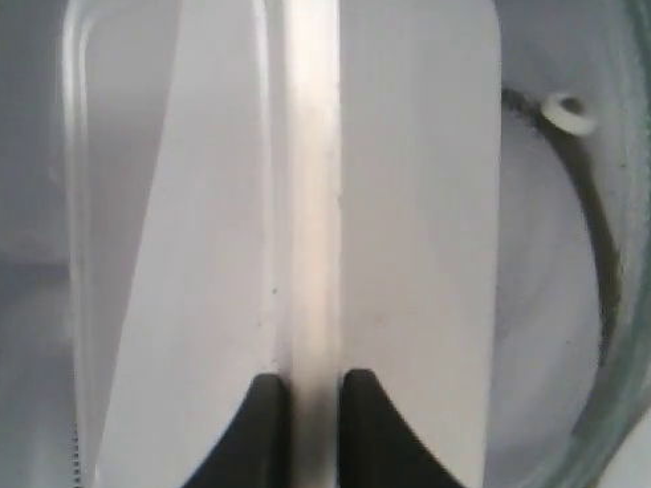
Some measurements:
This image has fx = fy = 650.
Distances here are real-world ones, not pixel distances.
Euclidean distance pixel (591, 476) to pixel (588, 19) = 4.9in
depth at pixel (257, 382) = 4.3in
pixel (589, 73) depth = 7.1in
distance between pixel (645, 316) and pixel (589, 73) = 2.6in
pixel (524, 379) depth value = 7.4in
pixel (591, 476) distance from lens = 7.2in
3D dist pixel (267, 409) to pixel (257, 382) = 0.4in
